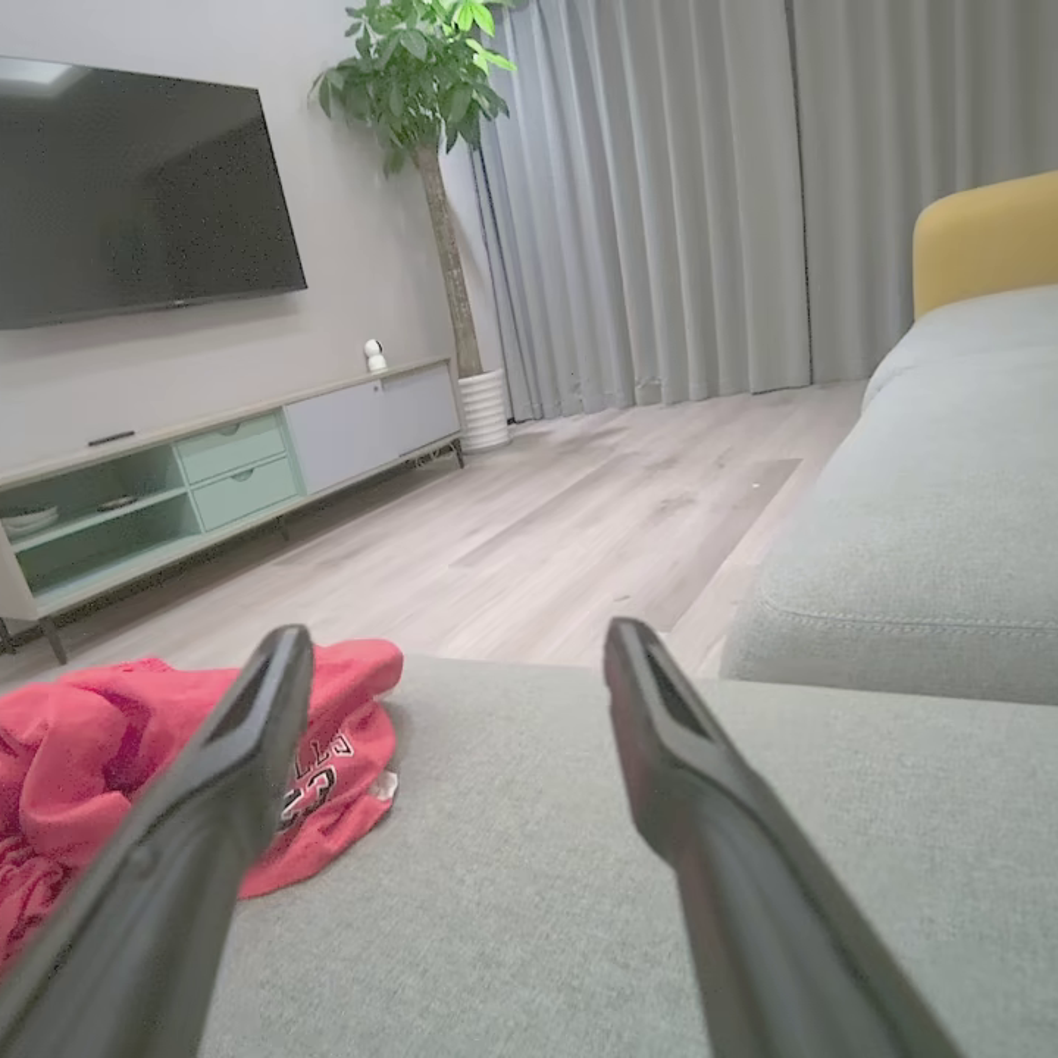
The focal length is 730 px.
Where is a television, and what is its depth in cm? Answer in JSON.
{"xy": [105, 166], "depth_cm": 222.8}
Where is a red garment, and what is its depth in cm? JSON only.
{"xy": [27, 776], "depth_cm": 32.2}
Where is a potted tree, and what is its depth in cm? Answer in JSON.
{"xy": [406, 90], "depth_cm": 304.8}
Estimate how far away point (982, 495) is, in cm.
62.4
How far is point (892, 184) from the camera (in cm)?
297.0
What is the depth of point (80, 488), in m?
2.170
